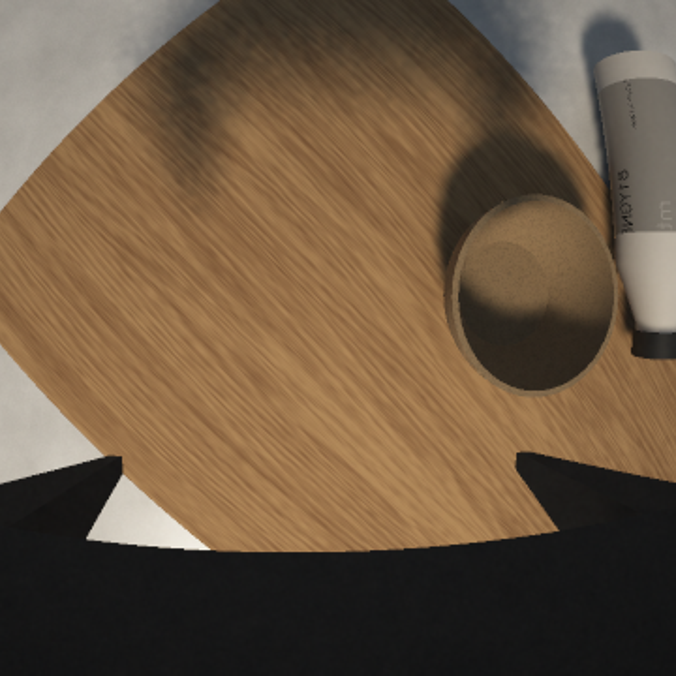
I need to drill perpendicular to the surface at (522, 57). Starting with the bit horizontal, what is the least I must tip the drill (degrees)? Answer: 89°
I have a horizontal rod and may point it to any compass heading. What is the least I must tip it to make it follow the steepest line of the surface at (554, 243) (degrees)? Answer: 60°
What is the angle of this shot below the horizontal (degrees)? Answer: 79°
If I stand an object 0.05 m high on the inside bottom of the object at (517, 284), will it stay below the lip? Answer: no
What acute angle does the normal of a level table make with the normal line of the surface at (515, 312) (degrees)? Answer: 0°
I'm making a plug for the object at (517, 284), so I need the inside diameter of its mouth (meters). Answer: 0.08 m
